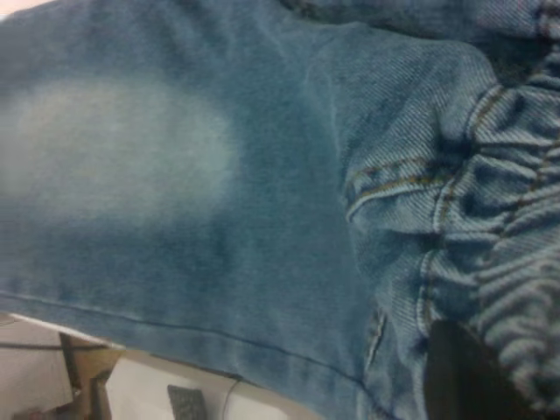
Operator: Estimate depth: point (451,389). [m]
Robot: 0.092
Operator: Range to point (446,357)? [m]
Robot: 0.104
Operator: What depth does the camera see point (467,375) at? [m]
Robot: 0.096
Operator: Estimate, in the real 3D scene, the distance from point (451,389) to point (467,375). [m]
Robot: 0.006
